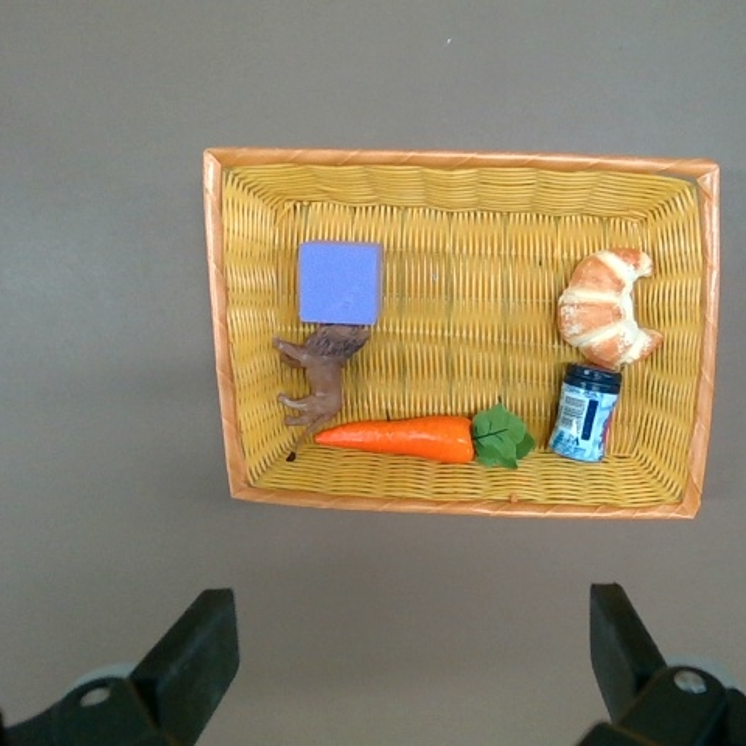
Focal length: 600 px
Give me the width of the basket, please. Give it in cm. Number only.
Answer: 39.6
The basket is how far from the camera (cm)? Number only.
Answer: 51.7
